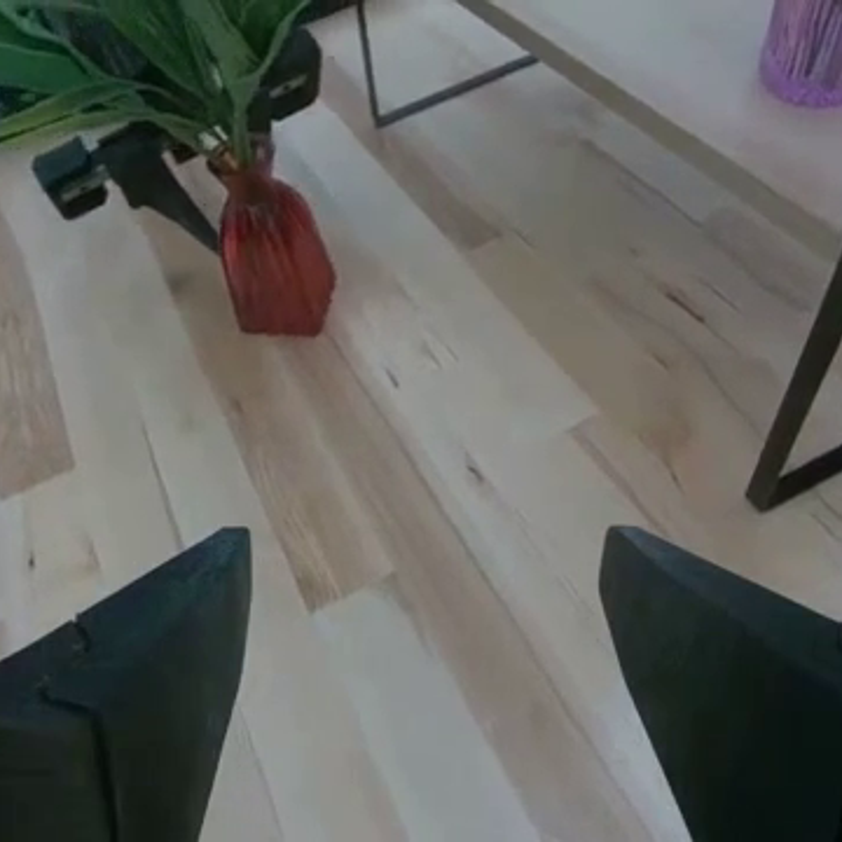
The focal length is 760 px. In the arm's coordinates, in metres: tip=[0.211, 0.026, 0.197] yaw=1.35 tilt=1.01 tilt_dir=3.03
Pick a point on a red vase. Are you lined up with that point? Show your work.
Red vase: pixel (272, 249)
Spot straight below the gripper: (480, 825)
Error right in the image ≈ -0.090 m
Error up in the image ≈ 0.285 m
Image right, in the arm's axes = (cos(yaw), sin(yaw)) = (cos(1.35), sin(1.35)) = (0.219, 0.976)
Image up, in the arm's axes = (-sin(yaw), cos(yaw)) = (-0.976, 0.219)
Move = error right * image right + error up * image up = -0.090 * (0.219, 0.976) + 0.285 * (-0.976, 0.219) = (-0.298, -0.025) m
New position = tip + move = (0.211, 0.026) + (-0.298, -0.025) = (-0.087, 0.001) m
Distance to move = sqrt((-0.298)^2 + (-0.025)^2) = 0.299 m
Lined up (within 0.02 m)? 0.299 >= 0.02, so no
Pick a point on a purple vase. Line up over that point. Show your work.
Purple vase: pixel (833, 38)
Spot straight below the gripper: (480, 825)
Error right in the image ≈ 0.146 m
Error up in the image ≈ 0.214 m
Image right, in the arm's axes = (cos(yaw), sin(yaw)) = (cos(1.35), sin(1.35)) = (0.219, 0.976)
Image up, in the arm's axes = (-sin(yaw), cos(yaw)) = (-0.976, 0.219)
Move = error right * image right + error up * image up = 0.146 * (0.219, 0.976) + 0.214 * (-0.976, 0.219) = (-0.177, 0.189) m
New position = tip + move = (0.211, 0.026) + (-0.177, 0.189) = (0.034, 0.215) m
Distance to move = sqrt((-0.177)^2 + 0.189^2) = 0.259 m
Lined up to begin with (within 0.02 m)? 0.259 >= 0.02, so no
